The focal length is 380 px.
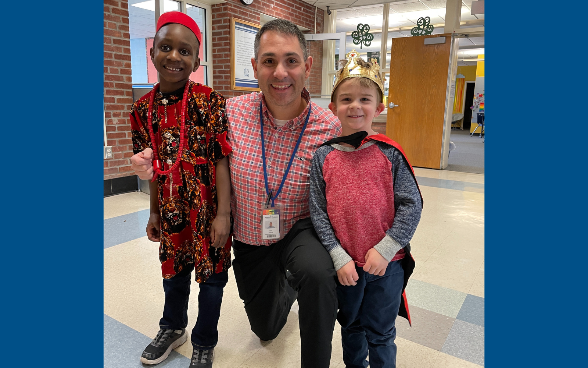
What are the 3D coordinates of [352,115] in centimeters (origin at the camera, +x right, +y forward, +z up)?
(19, 124, 23)

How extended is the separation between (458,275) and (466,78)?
1738cm

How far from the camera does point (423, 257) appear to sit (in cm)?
253

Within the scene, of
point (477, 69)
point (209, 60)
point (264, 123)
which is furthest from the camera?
point (477, 69)

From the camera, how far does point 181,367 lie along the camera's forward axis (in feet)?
4.75

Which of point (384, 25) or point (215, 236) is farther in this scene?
point (384, 25)

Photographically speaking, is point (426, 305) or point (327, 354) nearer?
point (327, 354)

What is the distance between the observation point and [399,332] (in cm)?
170

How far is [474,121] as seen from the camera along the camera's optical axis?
14.0 m

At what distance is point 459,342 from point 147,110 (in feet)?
5.13

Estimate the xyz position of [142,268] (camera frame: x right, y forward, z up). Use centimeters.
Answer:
(-92, 230, -51)

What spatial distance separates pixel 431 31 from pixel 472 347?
5.63 meters

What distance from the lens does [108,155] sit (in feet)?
12.4

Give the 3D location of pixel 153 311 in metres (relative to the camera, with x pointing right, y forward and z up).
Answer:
(-0.69, 1.84, -0.62)

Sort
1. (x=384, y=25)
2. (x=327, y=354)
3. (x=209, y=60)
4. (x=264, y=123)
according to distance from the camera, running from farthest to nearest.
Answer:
(x=384, y=25)
(x=209, y=60)
(x=264, y=123)
(x=327, y=354)

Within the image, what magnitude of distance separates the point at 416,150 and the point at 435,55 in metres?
1.44

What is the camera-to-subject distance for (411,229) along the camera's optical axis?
1152 mm

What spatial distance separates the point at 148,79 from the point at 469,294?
15.3ft

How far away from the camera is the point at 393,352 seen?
1226 mm

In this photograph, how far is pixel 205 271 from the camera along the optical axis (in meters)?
1.35

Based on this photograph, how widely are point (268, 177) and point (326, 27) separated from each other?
6285mm

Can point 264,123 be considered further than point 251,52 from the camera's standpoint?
No

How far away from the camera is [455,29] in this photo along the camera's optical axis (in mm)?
5609
